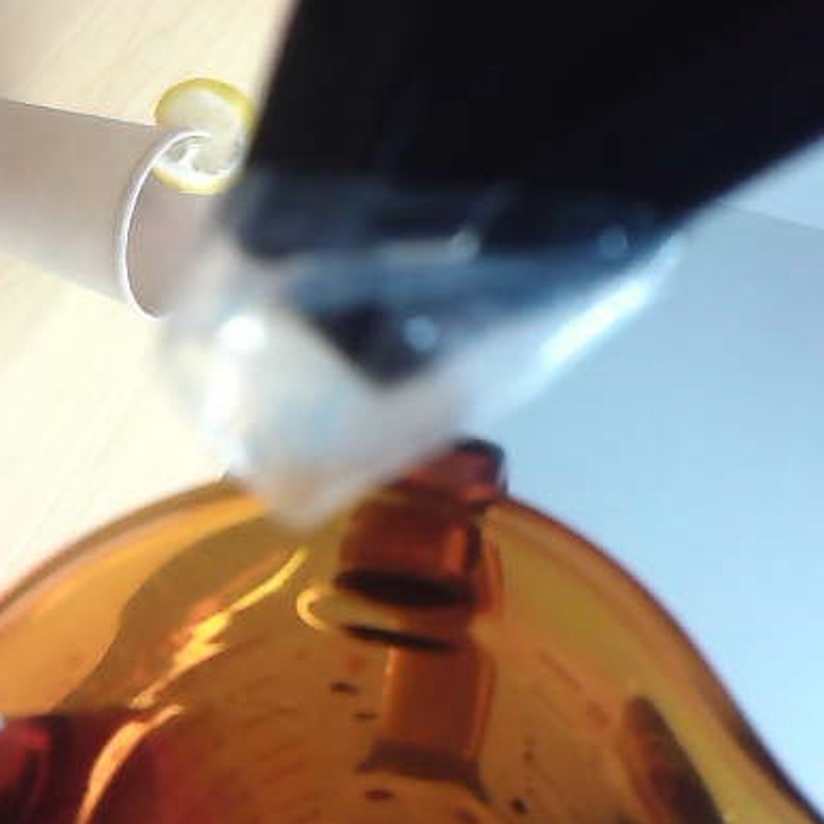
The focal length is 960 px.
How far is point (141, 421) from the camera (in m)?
0.60
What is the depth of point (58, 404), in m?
0.50
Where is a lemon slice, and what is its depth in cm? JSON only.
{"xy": [207, 105], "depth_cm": 35.8}
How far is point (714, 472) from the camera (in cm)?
103.0
